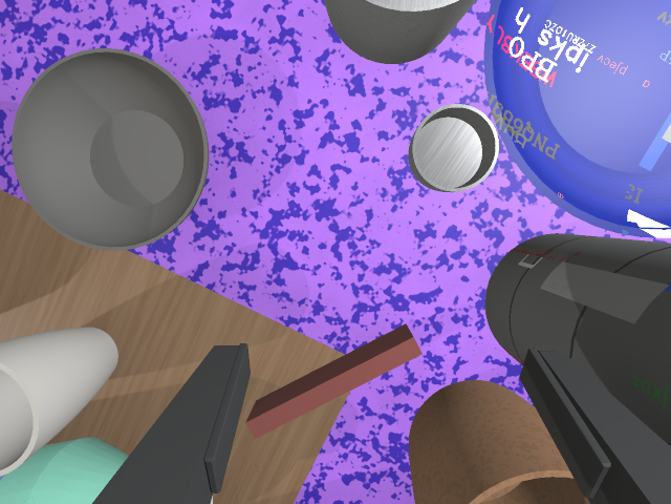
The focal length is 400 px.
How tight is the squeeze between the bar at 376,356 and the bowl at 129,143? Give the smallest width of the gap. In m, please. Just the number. 0.091
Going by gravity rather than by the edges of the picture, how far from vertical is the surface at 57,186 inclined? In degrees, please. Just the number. 40
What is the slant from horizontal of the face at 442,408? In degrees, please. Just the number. 85
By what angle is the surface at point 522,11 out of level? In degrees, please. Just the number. 23
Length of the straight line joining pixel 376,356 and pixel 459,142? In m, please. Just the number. 0.106
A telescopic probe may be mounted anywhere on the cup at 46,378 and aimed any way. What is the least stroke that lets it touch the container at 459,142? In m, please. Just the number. 0.165
